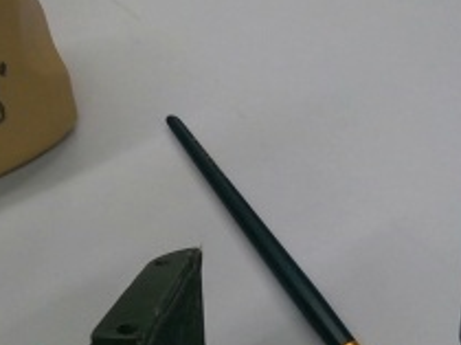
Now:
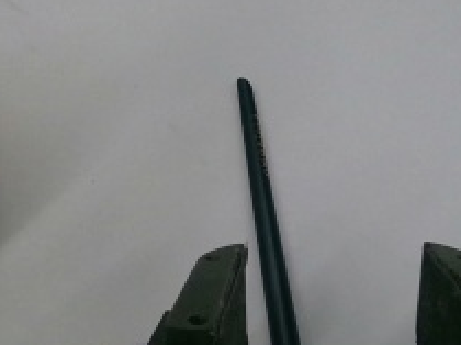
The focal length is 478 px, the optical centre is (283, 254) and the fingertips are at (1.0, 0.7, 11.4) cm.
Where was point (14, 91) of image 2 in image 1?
[113, 66]
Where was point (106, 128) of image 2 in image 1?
[184, 106]
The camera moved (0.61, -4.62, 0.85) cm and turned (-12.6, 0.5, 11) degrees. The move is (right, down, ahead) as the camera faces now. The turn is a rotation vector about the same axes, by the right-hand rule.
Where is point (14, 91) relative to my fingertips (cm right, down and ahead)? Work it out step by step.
Match in image 1: (113, 66)
Lens distortion: small
With the camera's turn undone = (113, 66) rotated by (12.6, -0.5, -11) degrees = (41, -26)
Shift in y = -26 - 91 = -117 px
Pixels from centre = -26 - 254 = -280 px
Depth = (focal length · move down - pixels from centre · move ahead) / shift = (478 · (-4.62) - (-280) · 0.85) / (-117) = (-2208.36 - (-238)) / (-117) = -1970.36 / (-117) = 16.8 cm
Right of the camera ≈ -9.6 cm
Down from the camera ≈ -5.8 cm
From the fingertips = (right, down, depth) - fingertips = (-9.6, -5.8, 16.8) - (1.0, 0.7, 11.4) = (-10.6, -6.5, 5.4) cm
Between the fingers? no
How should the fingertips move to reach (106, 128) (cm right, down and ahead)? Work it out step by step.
Match in image 1: (184, 106)
Lens distortion: small
With the camera's turn undone = (184, 106) rotated by (12.6, -0.5, -11) degrees = (130, 6)
Shift in y = 6 - 128 = -122 px
Pixels from centre = 6 - 254 = -248 px
Depth = (focal length · move down - pixels from centre · move ahead) / shift = (478 · (-4.62) - (-248) · 0.85) / (-122) = (-2208.36 - (-210.8)) / (-122) = -1997.56 / (-122) = 16.4 cm
Right of the camera = (x - centre x) · depth / focal length = (106 - 283) · 16.4 / 478 = -6.1 cm
Down from the camera = (y - centre y) · depth / focal length = (128 - 254) · 16.4 / 478 = -4.3 cm
From the fingertips = (right, down, depth) - fingertips = (-6.1, -4.3, 16.4) - (1.0, 0.7, 11.4) = (-7.1, -5.0, 5.0) cm
Between the fingers? no
